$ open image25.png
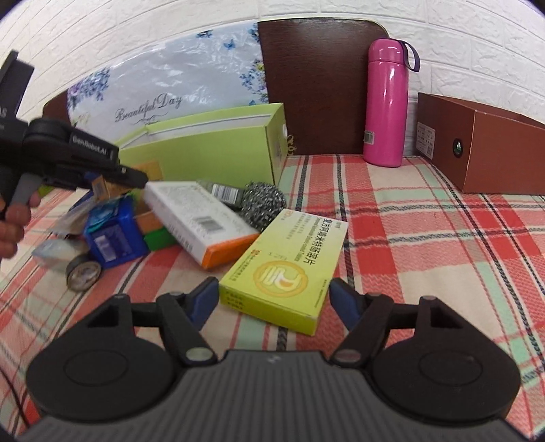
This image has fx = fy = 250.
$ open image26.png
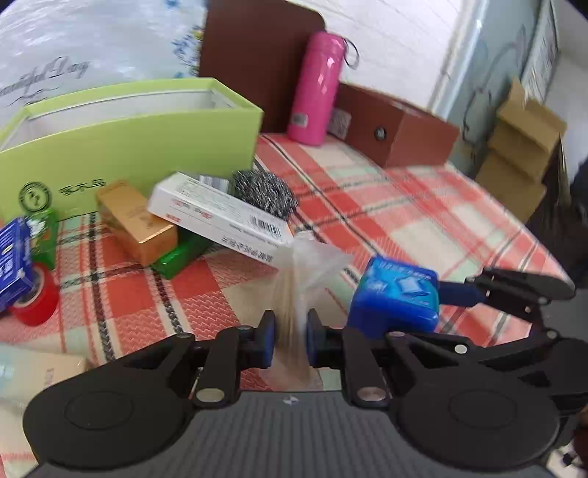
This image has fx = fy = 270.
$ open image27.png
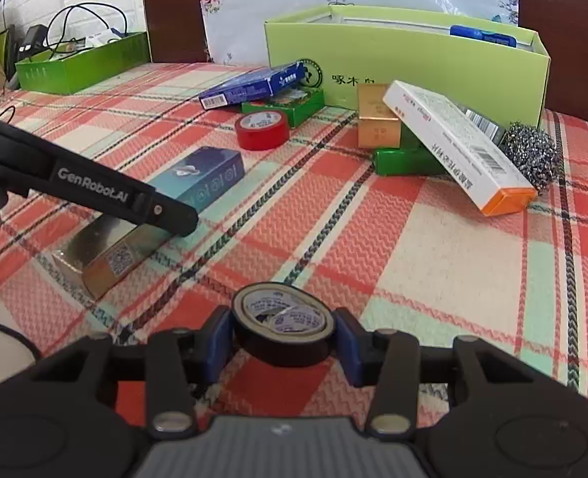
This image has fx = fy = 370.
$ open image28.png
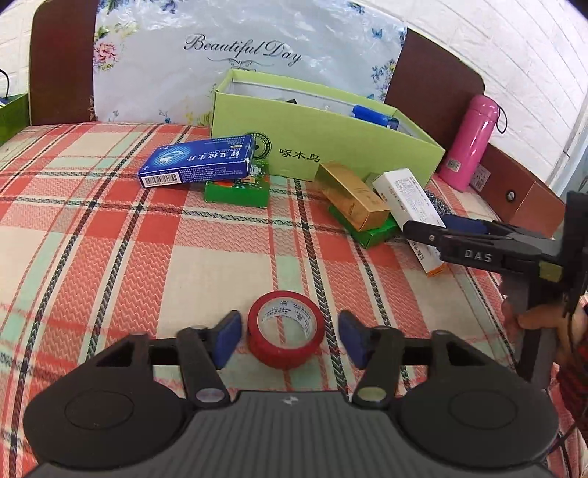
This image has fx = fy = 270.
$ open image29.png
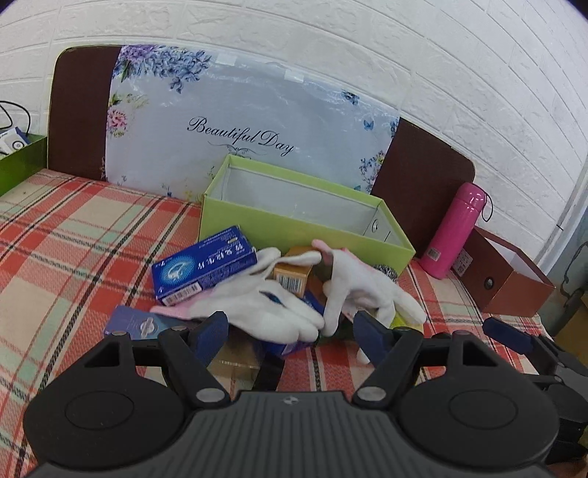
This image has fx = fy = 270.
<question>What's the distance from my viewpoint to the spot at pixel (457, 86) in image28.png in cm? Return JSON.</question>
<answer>{"estimate_cm": 37.0}</answer>
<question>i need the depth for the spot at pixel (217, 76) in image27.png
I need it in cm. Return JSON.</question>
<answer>{"estimate_cm": 49.1}</answer>
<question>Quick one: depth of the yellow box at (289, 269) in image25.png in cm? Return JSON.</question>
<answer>{"estimate_cm": 15.3}</answer>
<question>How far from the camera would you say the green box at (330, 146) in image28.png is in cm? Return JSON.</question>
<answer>{"estimate_cm": 28.0}</answer>
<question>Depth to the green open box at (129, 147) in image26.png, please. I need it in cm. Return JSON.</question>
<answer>{"estimate_cm": 19.2}</answer>
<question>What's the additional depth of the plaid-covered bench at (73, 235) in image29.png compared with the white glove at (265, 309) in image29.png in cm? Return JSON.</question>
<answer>{"estimate_cm": 8.9}</answer>
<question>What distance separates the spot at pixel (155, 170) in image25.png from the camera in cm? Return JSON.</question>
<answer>{"estimate_cm": 28.4}</answer>
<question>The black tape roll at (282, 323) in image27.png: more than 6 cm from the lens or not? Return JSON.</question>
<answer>{"estimate": true}</answer>
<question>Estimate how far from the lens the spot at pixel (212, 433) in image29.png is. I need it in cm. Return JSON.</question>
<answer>{"estimate_cm": 4.6}</answer>
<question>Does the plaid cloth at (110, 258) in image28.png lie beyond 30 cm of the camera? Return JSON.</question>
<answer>{"estimate": false}</answer>
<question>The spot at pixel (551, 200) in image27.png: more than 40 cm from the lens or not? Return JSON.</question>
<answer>{"estimate": false}</answer>
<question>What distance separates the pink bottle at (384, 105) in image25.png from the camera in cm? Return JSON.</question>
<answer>{"estimate_cm": 30.9}</answer>
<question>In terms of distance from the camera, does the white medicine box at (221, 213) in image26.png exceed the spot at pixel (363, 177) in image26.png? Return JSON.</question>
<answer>{"estimate": false}</answer>
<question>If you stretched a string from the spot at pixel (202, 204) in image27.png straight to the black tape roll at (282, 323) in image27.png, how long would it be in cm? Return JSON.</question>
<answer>{"estimate_cm": 14.3}</answer>
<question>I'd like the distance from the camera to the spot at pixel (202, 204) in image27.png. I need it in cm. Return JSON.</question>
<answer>{"estimate_cm": 24.3}</answer>
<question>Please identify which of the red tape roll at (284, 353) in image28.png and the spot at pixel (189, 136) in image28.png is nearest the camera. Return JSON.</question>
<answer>{"estimate": "red tape roll at (284, 353) in image28.png"}</answer>
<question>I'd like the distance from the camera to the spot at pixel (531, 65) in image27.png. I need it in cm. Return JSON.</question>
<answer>{"estimate_cm": 23.4}</answer>
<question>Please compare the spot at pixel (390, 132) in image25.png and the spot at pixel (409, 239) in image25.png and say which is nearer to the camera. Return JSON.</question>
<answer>{"estimate": "spot at pixel (409, 239) in image25.png"}</answer>
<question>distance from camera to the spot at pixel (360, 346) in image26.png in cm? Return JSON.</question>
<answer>{"estimate_cm": 8.7}</answer>
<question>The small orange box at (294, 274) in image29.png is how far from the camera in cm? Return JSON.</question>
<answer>{"estimate_cm": 24.4}</answer>
